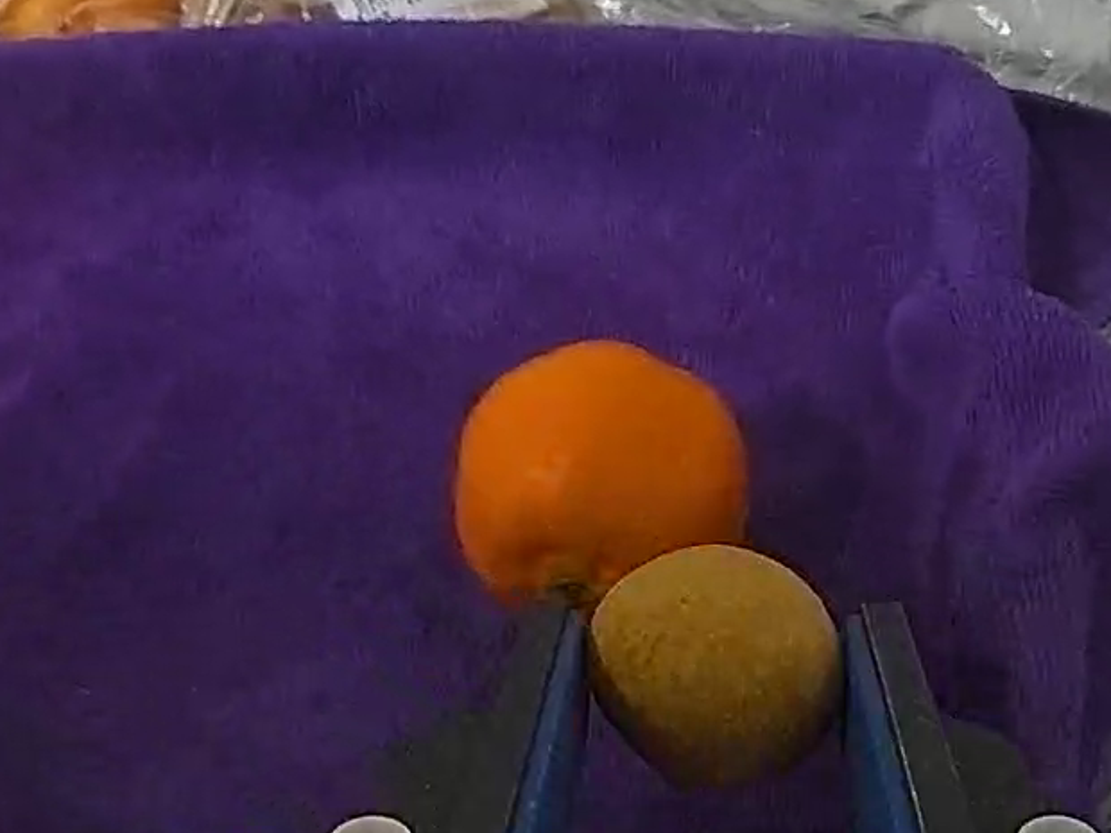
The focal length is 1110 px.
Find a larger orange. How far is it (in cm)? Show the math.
Pixel: (597, 457)
Opposite edges: (455, 525), (728, 410)
Size in the image = √((728 − 455)² + (525 − 410)²) = 296 px
Real size ≈ 4.0 cm
Depth = focal length × real size / size in the image = 1110 × 4.0 / 296 = 15.0 cm
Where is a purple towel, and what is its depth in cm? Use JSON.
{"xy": [99, 586], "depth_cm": 16.5}
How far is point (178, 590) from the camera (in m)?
0.166
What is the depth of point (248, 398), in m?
0.198
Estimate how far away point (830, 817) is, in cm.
13.8
